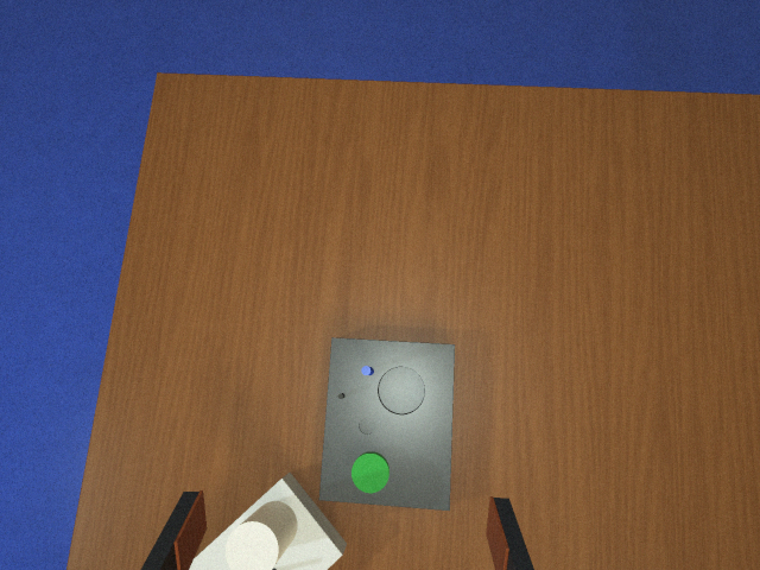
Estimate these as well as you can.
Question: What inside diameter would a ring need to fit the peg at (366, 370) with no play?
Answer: 0.008 meters

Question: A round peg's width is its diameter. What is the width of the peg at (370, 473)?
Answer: 0.035 meters

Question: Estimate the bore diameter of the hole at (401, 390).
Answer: 0.046 meters

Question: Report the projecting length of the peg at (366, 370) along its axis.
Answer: 0.038 meters

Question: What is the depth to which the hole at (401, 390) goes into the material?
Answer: 0.015 meters

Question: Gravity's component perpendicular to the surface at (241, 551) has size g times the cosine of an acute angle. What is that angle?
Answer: 0 deg

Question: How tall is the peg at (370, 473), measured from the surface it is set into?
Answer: 0.011 meters

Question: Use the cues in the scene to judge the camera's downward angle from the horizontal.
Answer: 79 deg

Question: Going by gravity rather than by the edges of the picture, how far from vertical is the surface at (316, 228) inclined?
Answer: 90 deg

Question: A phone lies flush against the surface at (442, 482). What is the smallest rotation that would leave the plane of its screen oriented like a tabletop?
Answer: 0 deg

